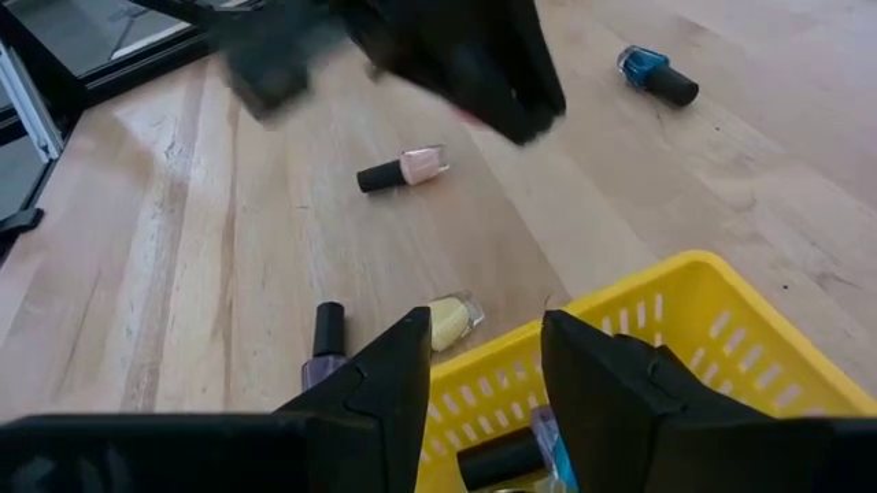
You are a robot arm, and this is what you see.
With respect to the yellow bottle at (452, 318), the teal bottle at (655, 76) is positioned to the right in the frame.
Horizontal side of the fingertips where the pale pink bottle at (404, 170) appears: left
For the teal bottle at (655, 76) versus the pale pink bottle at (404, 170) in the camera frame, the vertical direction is up.
